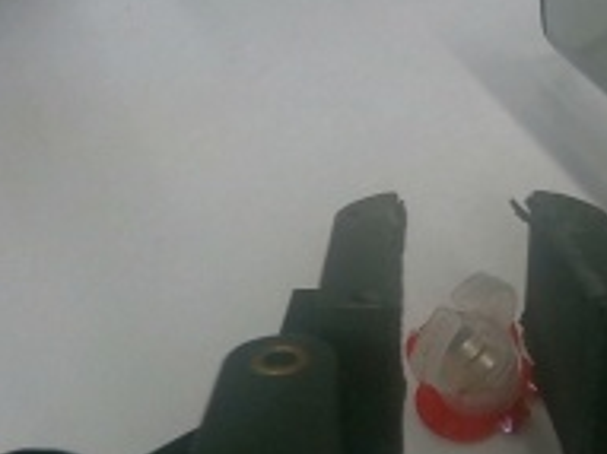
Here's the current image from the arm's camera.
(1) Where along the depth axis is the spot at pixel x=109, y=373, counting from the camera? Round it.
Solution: 6 in, roughly.
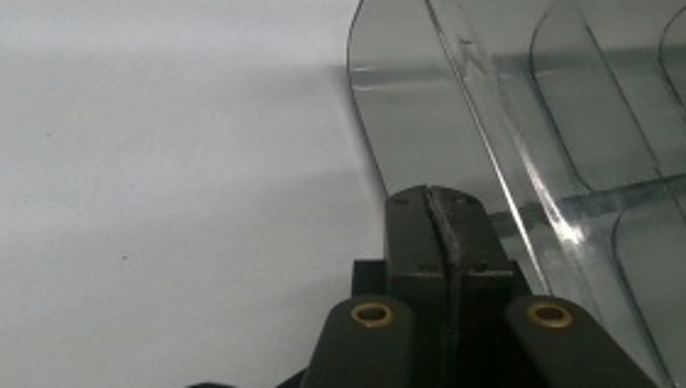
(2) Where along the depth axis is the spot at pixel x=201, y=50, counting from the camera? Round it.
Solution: 8 in, roughly.
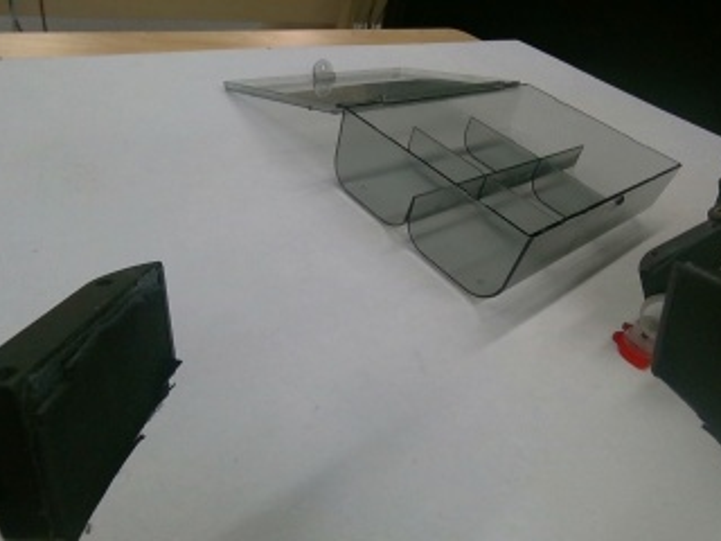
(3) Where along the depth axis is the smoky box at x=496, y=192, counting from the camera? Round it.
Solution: 12 in, roughly.
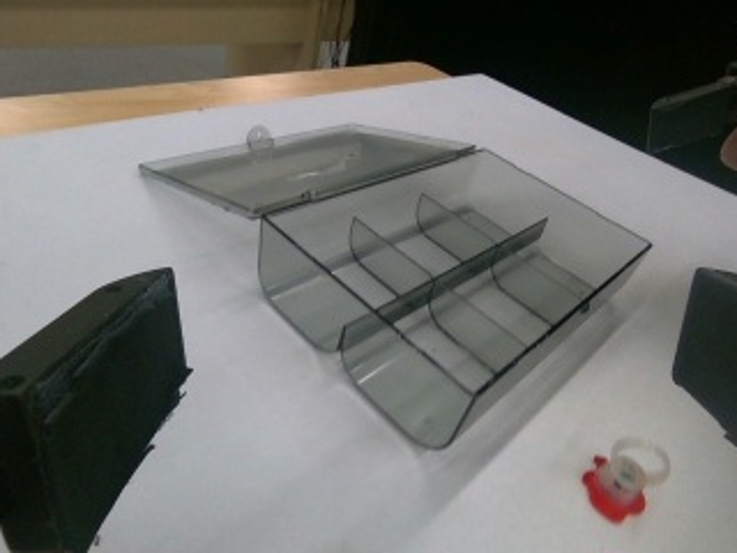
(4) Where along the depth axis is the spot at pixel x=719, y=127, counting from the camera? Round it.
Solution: 9 in, roughly.
